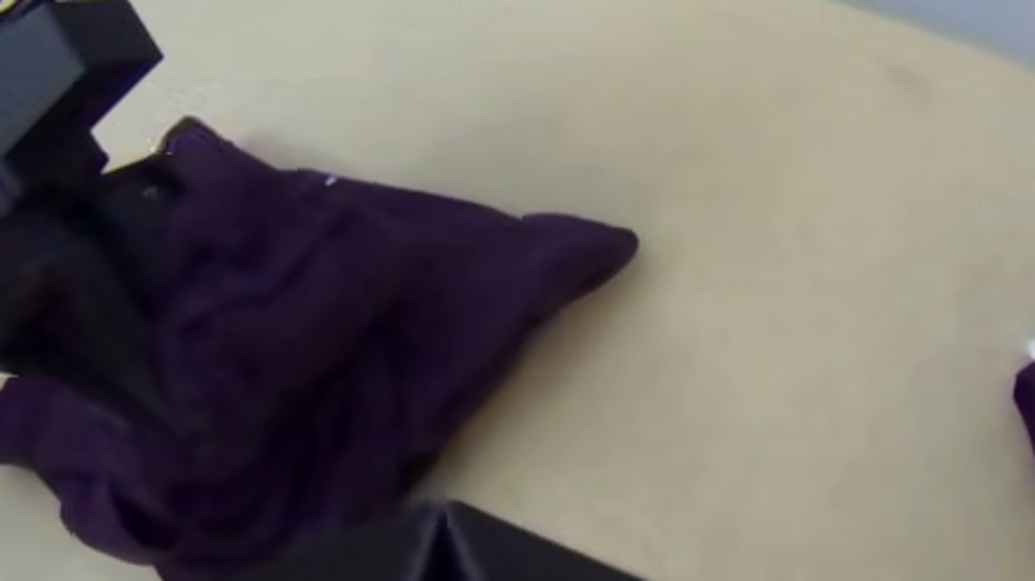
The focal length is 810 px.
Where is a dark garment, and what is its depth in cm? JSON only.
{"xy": [357, 294], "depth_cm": 31.3}
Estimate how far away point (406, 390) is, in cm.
31.8
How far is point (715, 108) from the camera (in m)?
0.37
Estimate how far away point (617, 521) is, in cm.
30.4
